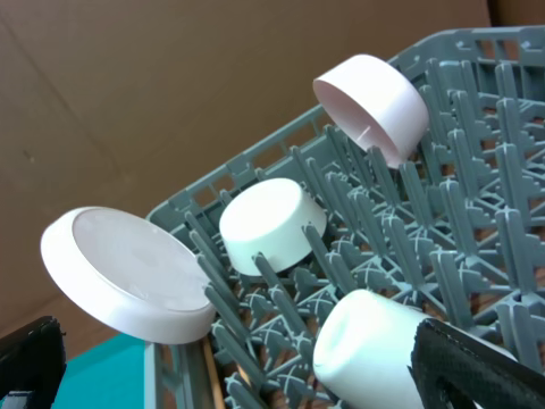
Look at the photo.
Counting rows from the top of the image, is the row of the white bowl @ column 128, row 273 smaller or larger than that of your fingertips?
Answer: smaller
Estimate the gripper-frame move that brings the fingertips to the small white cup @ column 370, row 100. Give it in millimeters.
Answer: right: 109; up: 22; forward: 242
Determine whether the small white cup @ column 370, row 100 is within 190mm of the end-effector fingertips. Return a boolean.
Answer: false
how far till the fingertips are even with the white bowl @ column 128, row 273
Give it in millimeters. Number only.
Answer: 192
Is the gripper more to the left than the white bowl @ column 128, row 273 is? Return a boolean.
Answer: false
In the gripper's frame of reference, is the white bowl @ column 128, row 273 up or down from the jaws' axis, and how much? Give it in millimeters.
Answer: down: 116
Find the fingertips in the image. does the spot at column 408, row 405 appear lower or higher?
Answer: lower
